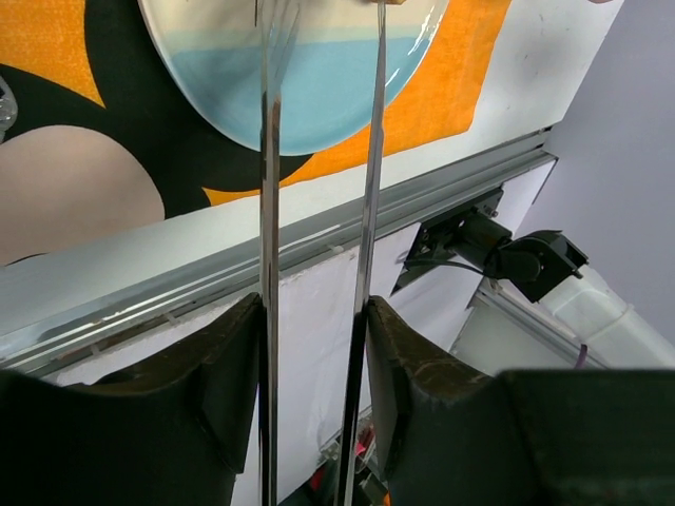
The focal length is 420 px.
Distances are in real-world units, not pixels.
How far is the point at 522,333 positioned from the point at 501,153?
47.3cm

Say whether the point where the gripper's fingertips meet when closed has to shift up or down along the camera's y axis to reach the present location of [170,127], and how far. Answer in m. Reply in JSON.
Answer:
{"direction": "up", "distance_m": 0.080}

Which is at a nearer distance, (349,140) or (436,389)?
(436,389)

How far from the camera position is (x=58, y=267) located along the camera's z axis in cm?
20.8

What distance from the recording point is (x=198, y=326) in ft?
1.001

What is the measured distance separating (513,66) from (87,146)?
1.329 ft

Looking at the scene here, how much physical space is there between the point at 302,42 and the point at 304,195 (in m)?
0.113

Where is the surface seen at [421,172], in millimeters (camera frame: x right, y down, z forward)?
(92, -85, 416)

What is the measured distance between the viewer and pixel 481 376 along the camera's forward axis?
7.7 cm

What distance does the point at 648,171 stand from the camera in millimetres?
622

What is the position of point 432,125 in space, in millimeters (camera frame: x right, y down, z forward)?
(90, -114, 360)

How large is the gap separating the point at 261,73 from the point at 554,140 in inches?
25.43

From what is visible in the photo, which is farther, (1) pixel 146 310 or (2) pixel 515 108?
(2) pixel 515 108

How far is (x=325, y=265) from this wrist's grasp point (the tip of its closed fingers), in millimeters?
233

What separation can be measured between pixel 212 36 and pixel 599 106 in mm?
661

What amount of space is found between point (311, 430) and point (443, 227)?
1.278 feet

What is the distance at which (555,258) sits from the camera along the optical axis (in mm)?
461

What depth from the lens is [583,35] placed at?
0.501m

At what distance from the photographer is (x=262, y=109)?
0.224m

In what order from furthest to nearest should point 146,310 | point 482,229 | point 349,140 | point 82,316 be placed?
point 482,229 → point 349,140 → point 146,310 → point 82,316

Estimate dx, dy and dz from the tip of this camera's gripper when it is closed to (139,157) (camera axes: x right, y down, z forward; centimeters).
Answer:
(-8.7, -6.5, 5.1)

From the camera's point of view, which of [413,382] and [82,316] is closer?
[413,382]

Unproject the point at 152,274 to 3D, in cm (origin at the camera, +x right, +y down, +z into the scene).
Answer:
(-10.9, 1.1, 25.3)

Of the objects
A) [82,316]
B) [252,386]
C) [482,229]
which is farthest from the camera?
[482,229]

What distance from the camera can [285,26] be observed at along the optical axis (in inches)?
8.24

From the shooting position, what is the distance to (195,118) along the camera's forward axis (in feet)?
0.679

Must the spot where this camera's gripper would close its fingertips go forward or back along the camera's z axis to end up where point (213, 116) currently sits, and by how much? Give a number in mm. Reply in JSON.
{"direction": "forward", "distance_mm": 55}
